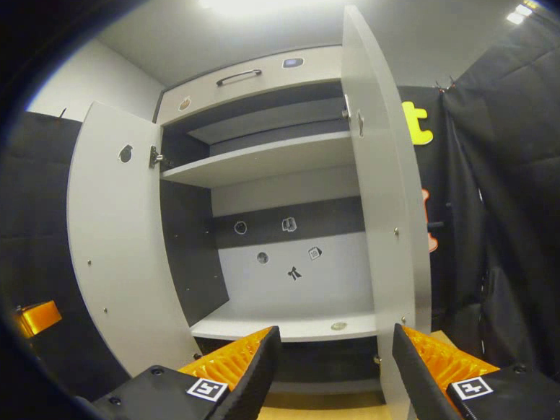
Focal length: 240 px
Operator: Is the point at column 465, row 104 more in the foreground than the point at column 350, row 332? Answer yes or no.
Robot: No.
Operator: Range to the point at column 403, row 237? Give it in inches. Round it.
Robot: It's roughly 6 inches from the lens.
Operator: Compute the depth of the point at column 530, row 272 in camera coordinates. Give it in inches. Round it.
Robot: Looks like 16 inches.
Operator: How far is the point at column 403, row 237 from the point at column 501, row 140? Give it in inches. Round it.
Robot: Around 33 inches.
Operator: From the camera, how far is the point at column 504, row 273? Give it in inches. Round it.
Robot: Estimated at 23 inches.
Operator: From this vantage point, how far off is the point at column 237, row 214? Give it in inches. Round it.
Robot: 29 inches, roughly.
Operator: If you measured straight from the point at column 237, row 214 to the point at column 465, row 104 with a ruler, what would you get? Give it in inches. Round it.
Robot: 43 inches or so.
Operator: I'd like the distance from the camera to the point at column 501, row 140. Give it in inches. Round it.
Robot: 20 inches or so.
